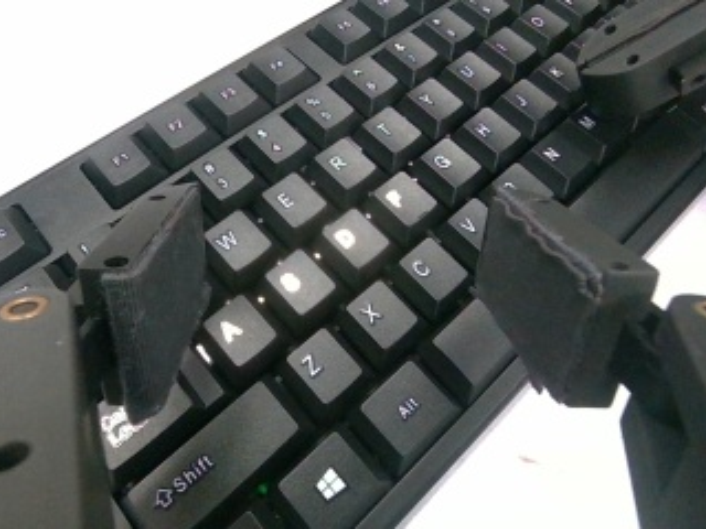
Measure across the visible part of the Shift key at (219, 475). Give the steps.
Real span ≈ 1.6 cm
Edge pixels: (190, 441), (239, 498)
Apparent span = √((239 - 190)² + (498 - 441)²) = 75 px
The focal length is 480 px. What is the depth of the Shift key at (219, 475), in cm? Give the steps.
Depth = focal length · real span / apparent span = 480 · 1.6 / 75 = 10.2 cm
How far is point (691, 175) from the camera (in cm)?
14.4
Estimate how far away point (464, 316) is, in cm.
11.8
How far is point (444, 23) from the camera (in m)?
0.160
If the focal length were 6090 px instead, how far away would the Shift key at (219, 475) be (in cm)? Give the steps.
Depth = focal length · real span / apparent span = 6090 · 1.6 / 75 = 129.9 cm
